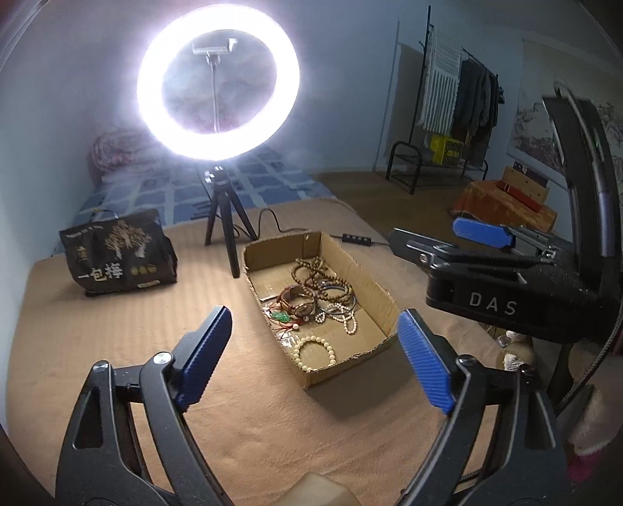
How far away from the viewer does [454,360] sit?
0.239 ft

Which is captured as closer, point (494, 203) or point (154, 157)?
point (154, 157)

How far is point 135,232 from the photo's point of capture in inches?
13.04

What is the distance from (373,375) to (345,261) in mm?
206

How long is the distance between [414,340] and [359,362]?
0.245 meters

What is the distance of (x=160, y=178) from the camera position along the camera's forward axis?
85.7 cm

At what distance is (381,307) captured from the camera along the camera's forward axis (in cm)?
35.9

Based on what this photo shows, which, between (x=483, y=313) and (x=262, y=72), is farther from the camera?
(x=262, y=72)

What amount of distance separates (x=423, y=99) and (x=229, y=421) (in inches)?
83.72

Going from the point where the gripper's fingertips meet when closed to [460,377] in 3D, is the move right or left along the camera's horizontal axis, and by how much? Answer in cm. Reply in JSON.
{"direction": "right", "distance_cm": 5.4}

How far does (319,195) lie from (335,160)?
1.328 m

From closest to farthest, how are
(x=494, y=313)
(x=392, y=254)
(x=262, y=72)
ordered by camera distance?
(x=494, y=313) < (x=262, y=72) < (x=392, y=254)

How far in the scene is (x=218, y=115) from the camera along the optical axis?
0.323m

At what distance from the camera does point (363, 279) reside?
1.289ft

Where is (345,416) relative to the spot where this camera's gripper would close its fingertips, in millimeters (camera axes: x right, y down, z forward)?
(42, 182, 117)

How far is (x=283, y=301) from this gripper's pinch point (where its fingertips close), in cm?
25.0

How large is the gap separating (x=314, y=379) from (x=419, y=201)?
1.756m

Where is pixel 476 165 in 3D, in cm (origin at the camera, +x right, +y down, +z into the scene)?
(174.7, -85.6, 202.4)

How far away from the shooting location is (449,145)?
5.941 feet

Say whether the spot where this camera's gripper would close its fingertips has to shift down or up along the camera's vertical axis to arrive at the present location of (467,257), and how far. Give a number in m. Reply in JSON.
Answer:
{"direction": "up", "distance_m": 0.030}

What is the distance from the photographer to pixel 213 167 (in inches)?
15.13

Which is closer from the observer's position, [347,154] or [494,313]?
[494,313]

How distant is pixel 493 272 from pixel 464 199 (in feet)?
5.622

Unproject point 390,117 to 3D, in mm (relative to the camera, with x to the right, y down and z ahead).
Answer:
(731, -1198, 1927)

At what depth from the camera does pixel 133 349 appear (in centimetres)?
27.1

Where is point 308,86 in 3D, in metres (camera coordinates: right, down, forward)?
(-0.025, -1.172, 1.494)

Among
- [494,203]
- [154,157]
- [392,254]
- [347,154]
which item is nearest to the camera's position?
[392,254]
